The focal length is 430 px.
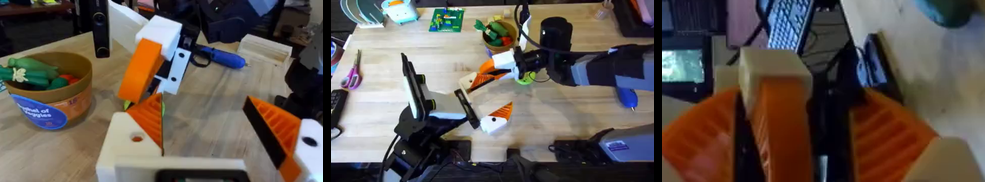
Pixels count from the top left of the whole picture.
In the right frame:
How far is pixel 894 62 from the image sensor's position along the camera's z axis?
487 millimetres

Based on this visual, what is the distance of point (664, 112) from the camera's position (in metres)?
0.339

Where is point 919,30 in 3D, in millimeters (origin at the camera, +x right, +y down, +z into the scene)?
(91, -59, 428)

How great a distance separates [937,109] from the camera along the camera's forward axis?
39.8 centimetres

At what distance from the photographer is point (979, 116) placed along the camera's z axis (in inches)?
13.28

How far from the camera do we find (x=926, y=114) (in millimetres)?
418

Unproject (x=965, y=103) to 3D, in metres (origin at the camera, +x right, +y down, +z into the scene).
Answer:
(0.112, 0.010, 0.356)

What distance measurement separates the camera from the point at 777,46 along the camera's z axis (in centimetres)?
120.9

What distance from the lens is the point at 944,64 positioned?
0.385 meters

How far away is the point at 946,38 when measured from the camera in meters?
0.379

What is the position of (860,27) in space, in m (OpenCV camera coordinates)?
(0.049, -0.087, 0.598)

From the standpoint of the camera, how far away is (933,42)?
0.403m
